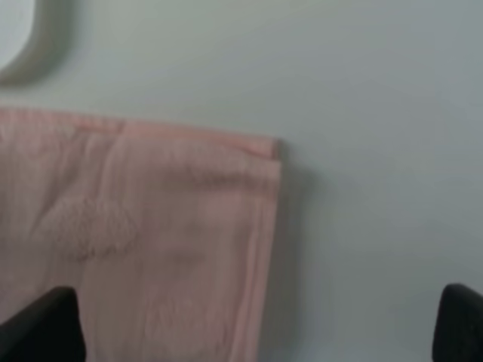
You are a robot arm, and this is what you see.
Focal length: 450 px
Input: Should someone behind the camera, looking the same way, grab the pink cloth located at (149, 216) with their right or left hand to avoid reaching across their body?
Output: left
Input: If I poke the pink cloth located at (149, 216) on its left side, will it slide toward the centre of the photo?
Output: yes
